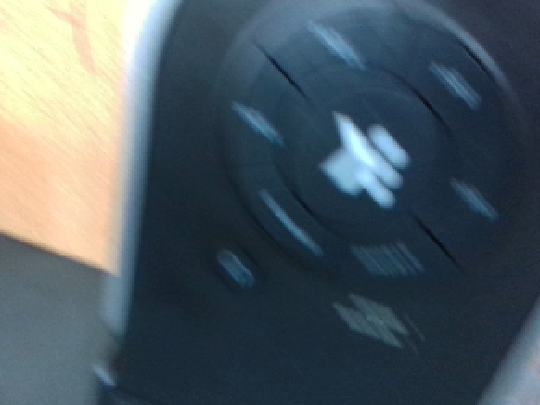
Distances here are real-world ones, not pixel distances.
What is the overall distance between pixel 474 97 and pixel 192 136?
67 millimetres

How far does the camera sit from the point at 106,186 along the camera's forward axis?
0.533m

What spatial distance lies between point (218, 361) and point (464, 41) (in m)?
0.116

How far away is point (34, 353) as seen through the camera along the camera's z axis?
47.0 centimetres

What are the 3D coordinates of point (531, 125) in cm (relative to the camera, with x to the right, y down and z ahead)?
(5.7, -1.7, 12.5)

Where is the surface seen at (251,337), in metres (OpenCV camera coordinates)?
(-0.006, 0.040, 0.170)

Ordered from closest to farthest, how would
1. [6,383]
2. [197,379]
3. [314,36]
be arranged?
[314,36] → [197,379] → [6,383]

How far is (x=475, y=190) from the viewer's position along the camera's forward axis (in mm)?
133

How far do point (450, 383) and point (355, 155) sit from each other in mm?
73

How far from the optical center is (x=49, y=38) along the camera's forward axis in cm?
47.5

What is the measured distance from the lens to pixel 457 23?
0.388 ft

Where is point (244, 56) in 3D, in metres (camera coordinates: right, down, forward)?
(-0.006, -0.034, 0.131)

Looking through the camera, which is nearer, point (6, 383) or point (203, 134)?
point (203, 134)

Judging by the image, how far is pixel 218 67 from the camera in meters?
0.134

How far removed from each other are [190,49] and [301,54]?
0.087ft

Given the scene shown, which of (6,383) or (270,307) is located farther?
(6,383)

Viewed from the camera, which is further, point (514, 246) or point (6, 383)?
point (6, 383)

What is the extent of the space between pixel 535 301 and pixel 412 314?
30mm

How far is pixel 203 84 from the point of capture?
136 millimetres

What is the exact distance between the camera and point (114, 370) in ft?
0.622

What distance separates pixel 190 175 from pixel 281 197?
0.081 ft

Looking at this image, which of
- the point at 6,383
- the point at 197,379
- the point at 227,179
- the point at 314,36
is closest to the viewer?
the point at 314,36

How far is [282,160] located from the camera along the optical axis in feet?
0.462
